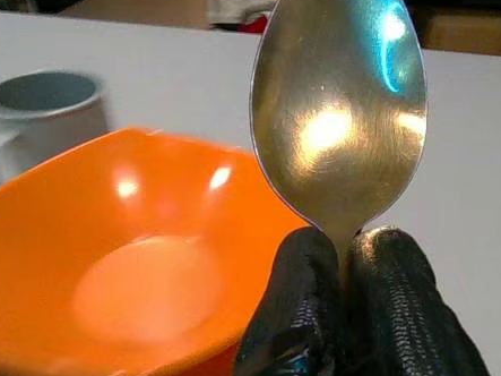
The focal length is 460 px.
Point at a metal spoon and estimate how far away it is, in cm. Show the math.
Location: (340, 104)
Opposite edges: (250, 99), (426, 99)
Apparent size = 426 - 250 = 176 px
Real size ≈ 4.5 cm
Distance = focal length × real size / apparent size = 460 × 4.5 / 176 = 11.8 cm
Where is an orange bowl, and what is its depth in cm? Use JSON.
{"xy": [118, 264], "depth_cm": 27.6}
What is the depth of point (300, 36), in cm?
11.4
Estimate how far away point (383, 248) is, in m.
0.085
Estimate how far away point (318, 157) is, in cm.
11.4
